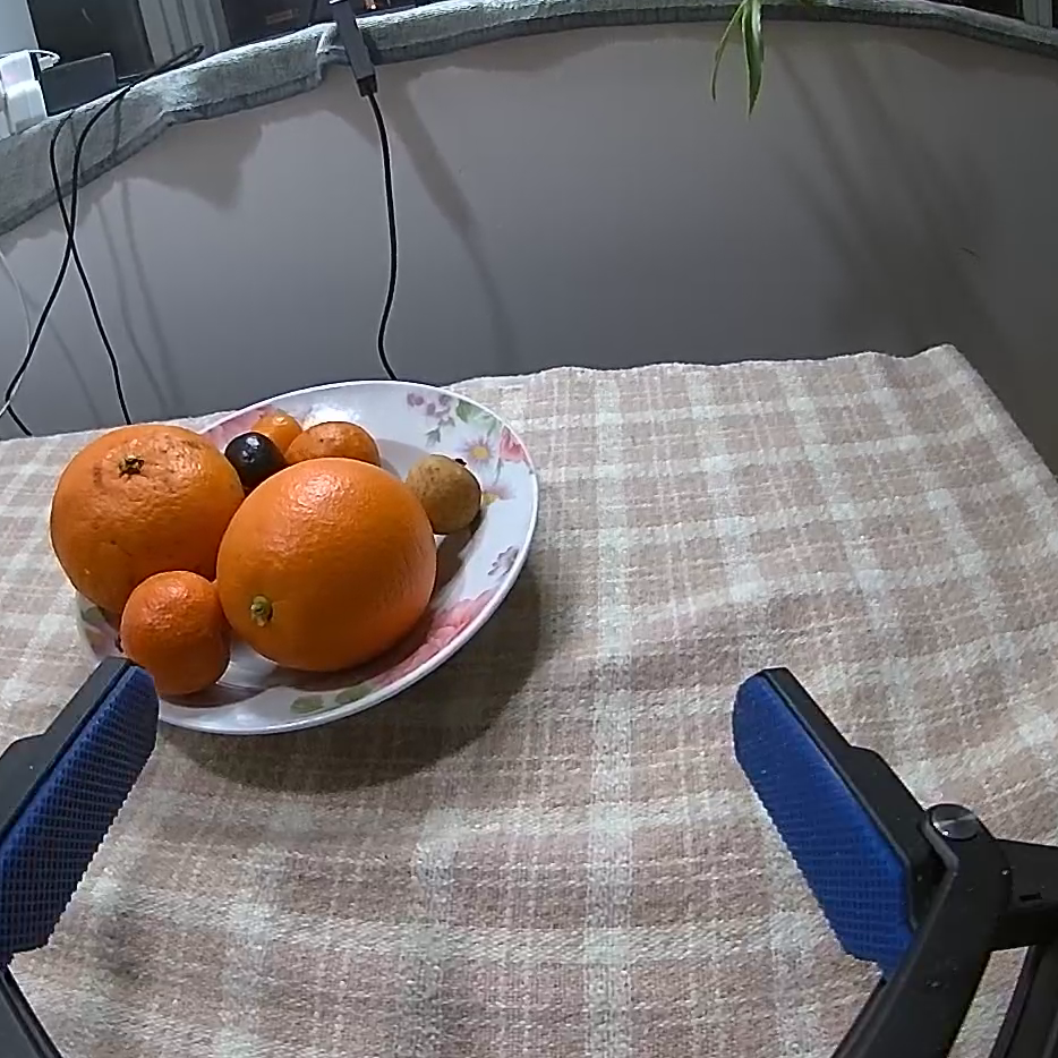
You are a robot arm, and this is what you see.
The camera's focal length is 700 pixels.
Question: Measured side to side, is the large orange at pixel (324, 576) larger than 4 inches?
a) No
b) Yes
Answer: a) No

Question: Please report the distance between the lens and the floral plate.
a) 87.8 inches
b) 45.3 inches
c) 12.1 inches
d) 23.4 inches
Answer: c) 12.1 inches

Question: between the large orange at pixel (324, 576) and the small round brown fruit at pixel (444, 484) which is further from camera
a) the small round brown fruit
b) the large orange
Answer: a) the small round brown fruit

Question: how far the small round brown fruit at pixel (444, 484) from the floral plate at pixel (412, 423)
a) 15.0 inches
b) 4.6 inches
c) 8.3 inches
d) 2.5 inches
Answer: d) 2.5 inches

